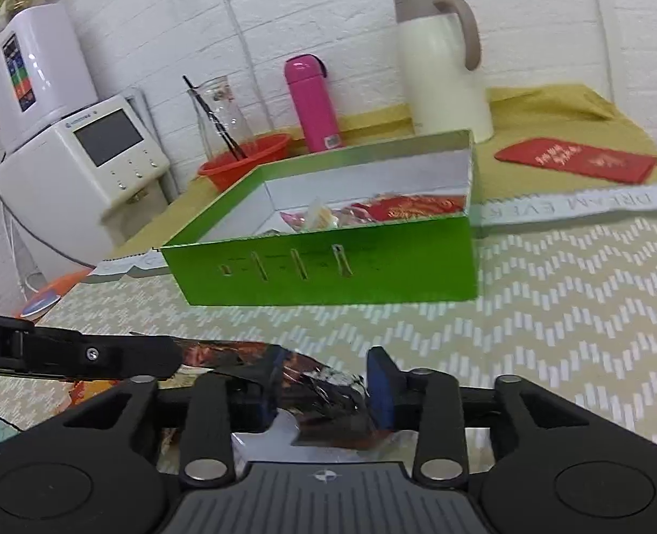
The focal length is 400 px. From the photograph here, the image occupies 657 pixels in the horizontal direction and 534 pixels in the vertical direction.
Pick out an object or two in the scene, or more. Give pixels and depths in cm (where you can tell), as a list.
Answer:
- green box [325,271]: 29.8 cm
- red envelope [578,161]: 40.5 cm
- packet [228,355]

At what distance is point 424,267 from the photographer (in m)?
0.268

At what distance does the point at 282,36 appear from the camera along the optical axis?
656 millimetres

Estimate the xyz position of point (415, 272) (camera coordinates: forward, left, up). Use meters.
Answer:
(0.273, -0.060, -0.004)

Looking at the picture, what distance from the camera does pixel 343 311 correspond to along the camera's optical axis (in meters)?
0.307

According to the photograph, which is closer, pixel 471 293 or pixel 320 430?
pixel 320 430

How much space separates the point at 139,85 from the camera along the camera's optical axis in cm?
78.6

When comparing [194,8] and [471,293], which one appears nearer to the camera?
[471,293]

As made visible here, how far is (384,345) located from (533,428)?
201 millimetres

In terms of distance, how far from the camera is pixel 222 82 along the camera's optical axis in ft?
2.014

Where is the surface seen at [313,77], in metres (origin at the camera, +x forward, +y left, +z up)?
(0.613, 0.025, 0.313)

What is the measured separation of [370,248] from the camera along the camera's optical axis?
0.273m

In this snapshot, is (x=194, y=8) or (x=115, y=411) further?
(x=194, y=8)

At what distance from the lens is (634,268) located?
23.2cm

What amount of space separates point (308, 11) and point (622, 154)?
22.23 inches

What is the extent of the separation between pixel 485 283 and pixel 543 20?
54.0 cm

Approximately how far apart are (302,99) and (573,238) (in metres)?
0.495

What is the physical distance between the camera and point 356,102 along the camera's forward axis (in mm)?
693
